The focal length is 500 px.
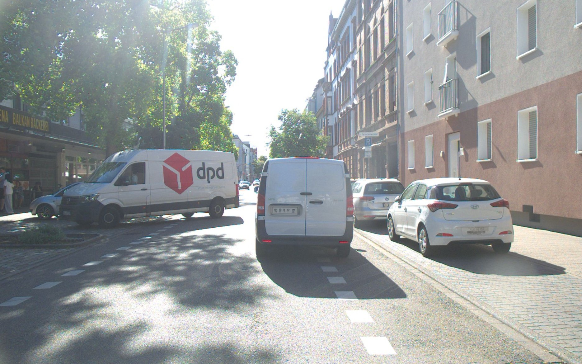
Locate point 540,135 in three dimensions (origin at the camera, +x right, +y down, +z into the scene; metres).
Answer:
(6.73, -1.20, 13.51)

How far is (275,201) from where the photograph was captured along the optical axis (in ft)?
30.1

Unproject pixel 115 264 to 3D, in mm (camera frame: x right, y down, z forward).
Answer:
(-3253, 1464, 9331)

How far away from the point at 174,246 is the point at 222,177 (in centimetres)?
810

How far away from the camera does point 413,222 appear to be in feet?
35.4

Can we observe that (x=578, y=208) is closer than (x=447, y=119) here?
Yes

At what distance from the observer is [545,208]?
1336 cm

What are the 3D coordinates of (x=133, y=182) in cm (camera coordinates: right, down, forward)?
(-513, 3, 1634)

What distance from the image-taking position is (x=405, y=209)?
1136 centimetres

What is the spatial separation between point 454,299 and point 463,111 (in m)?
13.5

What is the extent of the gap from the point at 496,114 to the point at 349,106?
29.8 meters

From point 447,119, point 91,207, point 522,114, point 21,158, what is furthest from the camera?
point 21,158

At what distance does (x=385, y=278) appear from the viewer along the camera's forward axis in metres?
7.77

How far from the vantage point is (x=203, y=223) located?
1775 centimetres

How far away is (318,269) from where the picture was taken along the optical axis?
8.57m

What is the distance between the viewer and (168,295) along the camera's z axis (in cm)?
671

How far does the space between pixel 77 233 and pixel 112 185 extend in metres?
1.79

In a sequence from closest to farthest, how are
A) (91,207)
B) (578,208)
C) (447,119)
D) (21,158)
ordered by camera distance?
1. (578,208)
2. (91,207)
3. (447,119)
4. (21,158)

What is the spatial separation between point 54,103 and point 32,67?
10.4m

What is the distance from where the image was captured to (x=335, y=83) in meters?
56.3

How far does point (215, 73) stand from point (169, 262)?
141 ft

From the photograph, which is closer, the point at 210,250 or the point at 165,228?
the point at 210,250
